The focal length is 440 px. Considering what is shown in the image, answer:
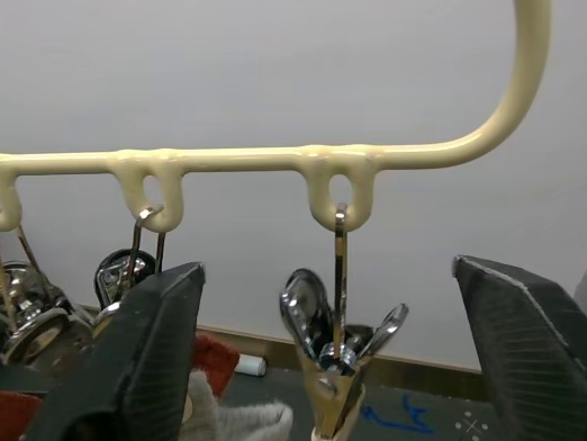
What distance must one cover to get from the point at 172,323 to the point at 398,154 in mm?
75

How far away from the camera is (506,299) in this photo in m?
0.081

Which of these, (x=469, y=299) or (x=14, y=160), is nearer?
(x=469, y=299)

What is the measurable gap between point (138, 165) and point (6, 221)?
6.7 centimetres

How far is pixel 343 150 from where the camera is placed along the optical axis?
12.3cm

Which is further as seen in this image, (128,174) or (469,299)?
(128,174)

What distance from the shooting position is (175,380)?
8.0 centimetres

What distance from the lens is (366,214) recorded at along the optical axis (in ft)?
0.445

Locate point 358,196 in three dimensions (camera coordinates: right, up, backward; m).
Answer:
(0.019, 0.007, -0.132)

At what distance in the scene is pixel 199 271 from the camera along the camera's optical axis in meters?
0.104

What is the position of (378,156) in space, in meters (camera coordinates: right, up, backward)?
(0.023, 0.018, -0.121)

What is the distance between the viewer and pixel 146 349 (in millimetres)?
68

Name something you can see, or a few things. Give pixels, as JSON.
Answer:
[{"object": "empty metal clip", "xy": [333, 379]}]

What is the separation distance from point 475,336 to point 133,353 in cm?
7.1

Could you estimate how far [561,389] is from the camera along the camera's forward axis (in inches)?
2.56

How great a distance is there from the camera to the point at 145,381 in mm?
66
